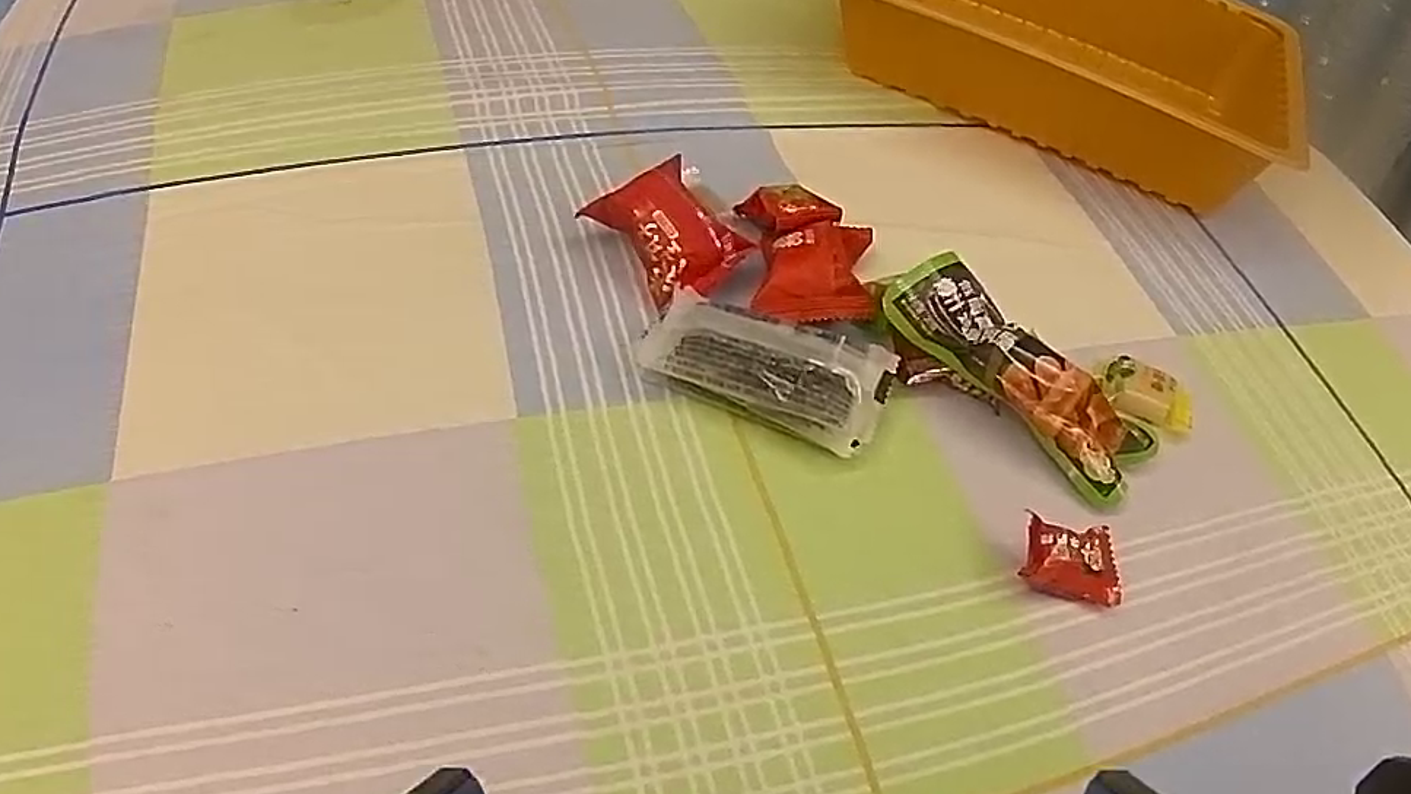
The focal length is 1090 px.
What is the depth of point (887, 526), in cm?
37.3
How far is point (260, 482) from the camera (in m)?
0.336
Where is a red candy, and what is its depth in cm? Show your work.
Position in the image: (686, 253)
Edge pixels: (627, 183), (714, 286)
Size in pixels = sqrt((714 - 627)^2 + (286 - 183)^2) = 135 px
Real size ≈ 5.5 cm
Distance from the camera = focal length * real size / size in pixels = 1090 * 5.5 / 135 = 44.4 cm
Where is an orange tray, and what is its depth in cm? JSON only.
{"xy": [1084, 94], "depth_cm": 50.4}
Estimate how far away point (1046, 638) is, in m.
0.354
